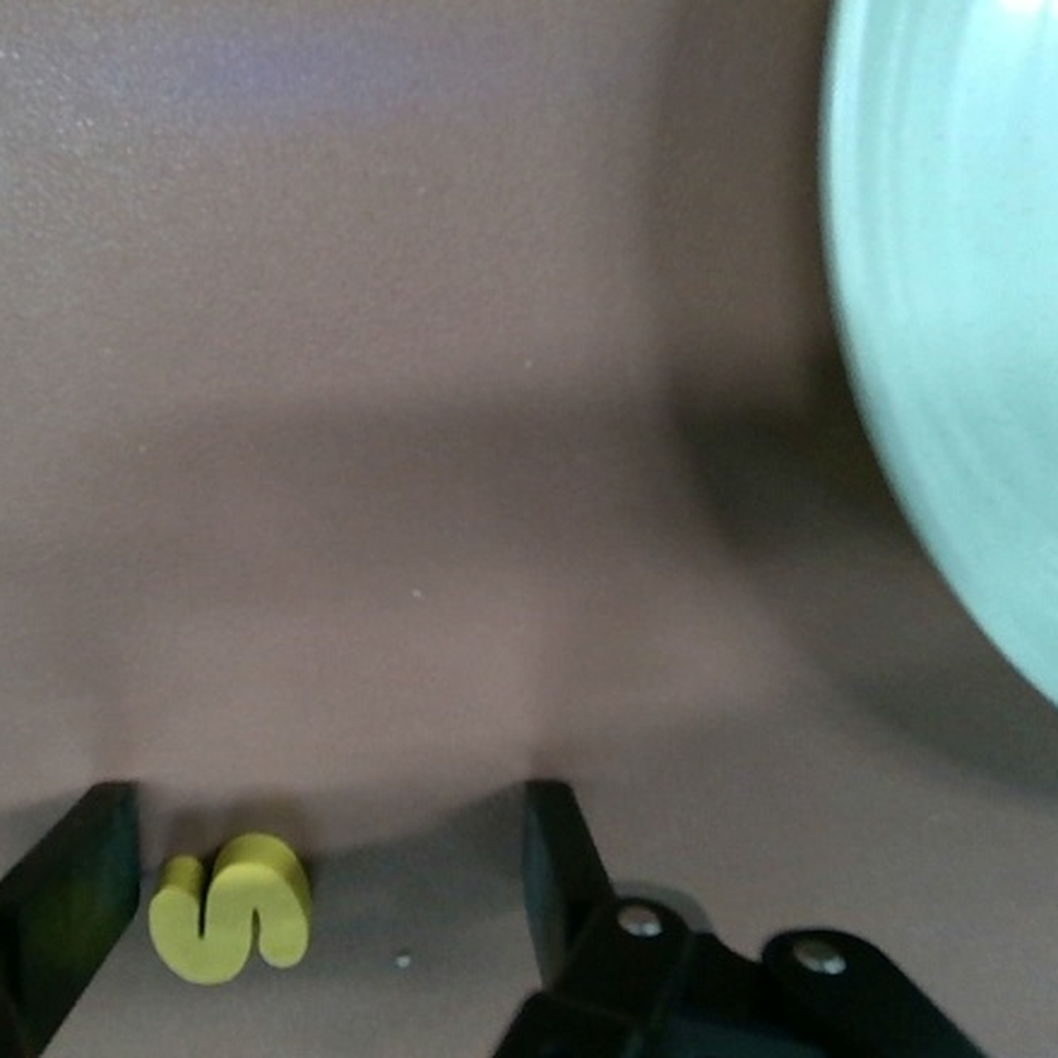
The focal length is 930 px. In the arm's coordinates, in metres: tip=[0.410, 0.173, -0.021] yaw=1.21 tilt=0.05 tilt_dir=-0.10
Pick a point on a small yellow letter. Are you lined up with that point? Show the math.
Small yellow letter: at (258, 895)
Going straight down, the gripper lands at: (334, 823)
Error right in the picture ≈ -0.011 m
Error up in the picture ≈ 0.000 m
Picture right, in the arm's axes = (cos(yaw), sin(yaw)) = (cos(1.21), sin(1.21)) = (0.353, 0.936)
Picture up, in the arm's axes = (-sin(yaw), cos(yaw)) = (-0.936, 0.353)
Move = error right × picture right + error up × picture up = -0.011 × (0.353, 0.936) + 0.000 × (-0.936, 0.353) = (-0.004, -0.010) m
New position = tip + move = (0.410, 0.173) + (-0.004, -0.010) = (0.406, 0.163) m
Length of the move = √((-0.004)² + (-0.010)²) = 0.011 m
Lined up (within 0.02 m)? 0.011 < 0.02, so yes
